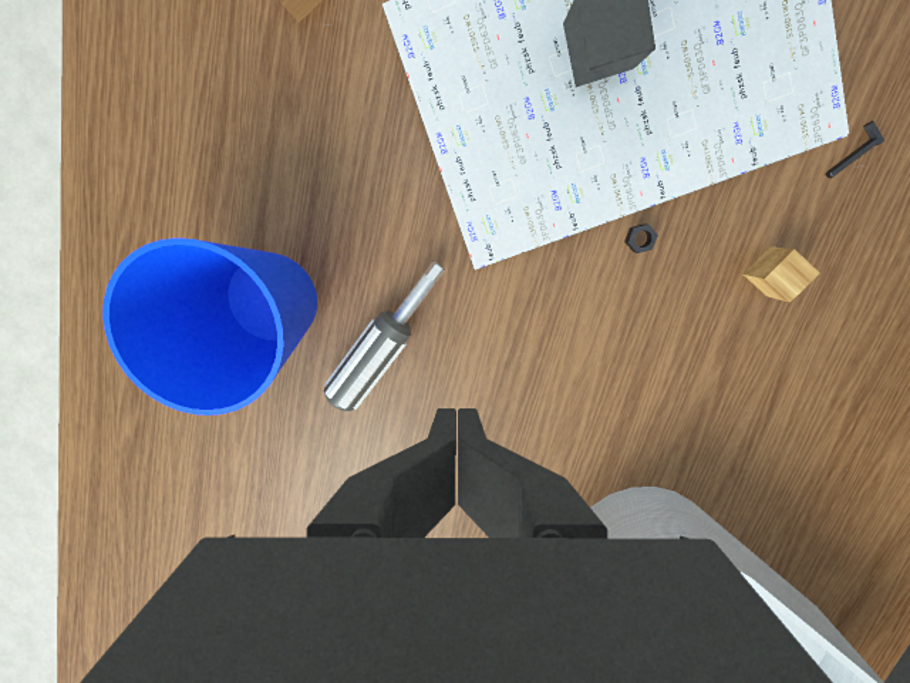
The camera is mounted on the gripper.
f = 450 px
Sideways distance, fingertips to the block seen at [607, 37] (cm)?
Right 6.8 cm
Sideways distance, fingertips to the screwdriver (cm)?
Left 5.1 cm
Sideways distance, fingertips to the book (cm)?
Right 8.6 cm
